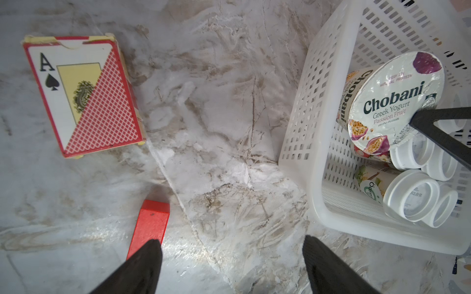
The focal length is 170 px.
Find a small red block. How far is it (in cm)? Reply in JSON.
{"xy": [153, 221], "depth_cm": 16.1}
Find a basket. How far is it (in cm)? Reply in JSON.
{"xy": [300, 142], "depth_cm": 17.5}
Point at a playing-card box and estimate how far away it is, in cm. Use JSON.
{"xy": [84, 96], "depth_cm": 14.5}
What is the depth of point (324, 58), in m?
0.171
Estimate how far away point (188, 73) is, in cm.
19.3
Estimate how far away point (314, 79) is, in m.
0.182
